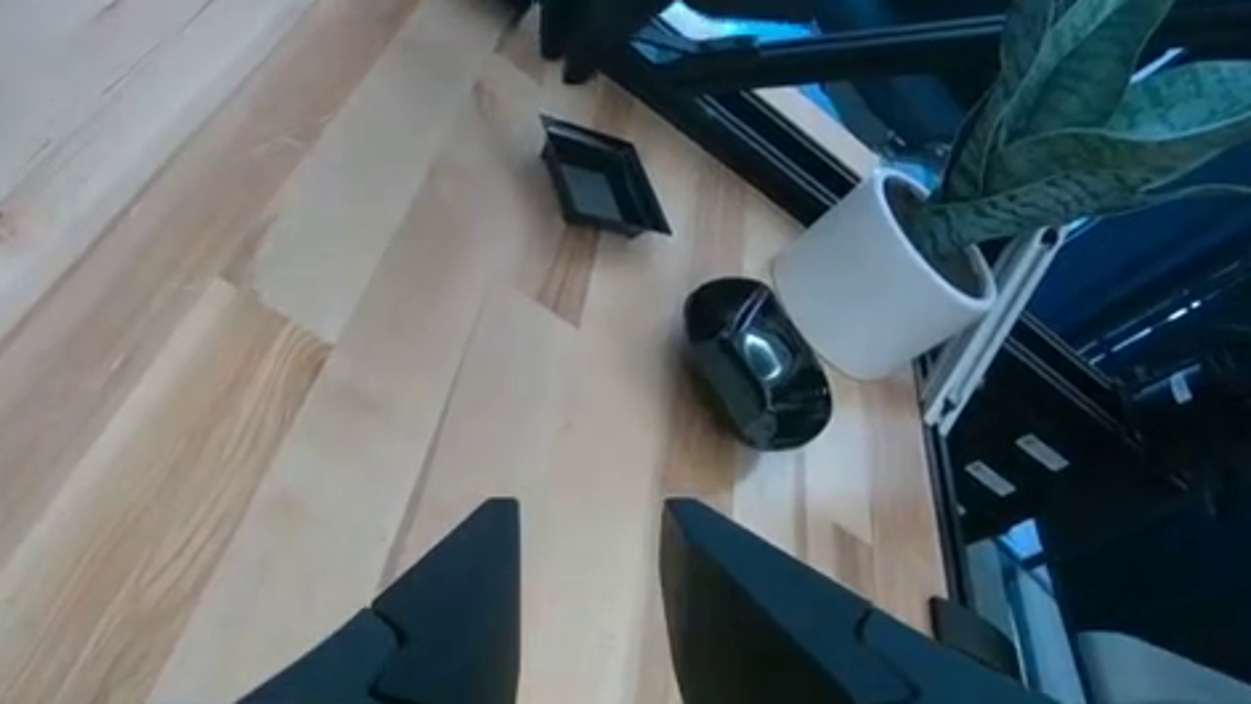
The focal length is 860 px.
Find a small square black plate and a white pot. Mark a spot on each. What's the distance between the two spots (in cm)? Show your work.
Small square black plate: at (604, 187), depth ≈ 43.0 cm
White pot: at (869, 301), depth ≈ 45.0 cm
Difference across the image ≈ 15.2 cm
Depth difference = 45.0 − 43.0 = 2.0 cm
Straight-line distance = √(difference across the image² + depth difference²) = √(15.2² + 2.0²) = 15.3 cm
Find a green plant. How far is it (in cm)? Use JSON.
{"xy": [1082, 136], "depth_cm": 37.6}
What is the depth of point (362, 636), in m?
0.069
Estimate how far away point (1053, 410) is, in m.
0.613
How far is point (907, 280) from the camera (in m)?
0.435
